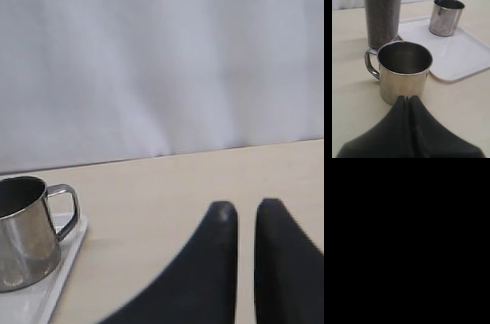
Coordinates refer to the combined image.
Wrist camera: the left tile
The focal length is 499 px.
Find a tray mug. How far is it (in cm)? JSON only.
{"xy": [7, 240], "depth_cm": 44.6}
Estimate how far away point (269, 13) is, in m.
0.644
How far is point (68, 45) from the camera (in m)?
0.648
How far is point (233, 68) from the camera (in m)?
0.672
